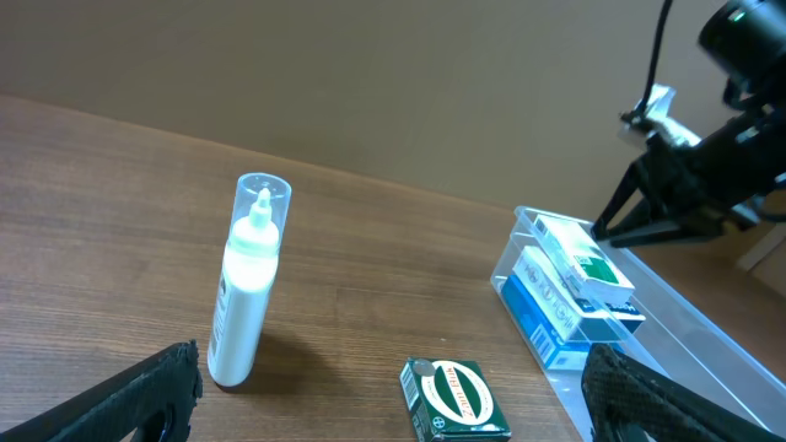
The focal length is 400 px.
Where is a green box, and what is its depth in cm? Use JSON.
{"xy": [448, 398], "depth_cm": 28.1}
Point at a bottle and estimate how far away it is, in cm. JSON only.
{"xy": [249, 268], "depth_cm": 21.9}
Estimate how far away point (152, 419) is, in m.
0.081
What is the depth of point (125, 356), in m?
0.258
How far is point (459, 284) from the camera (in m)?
0.460
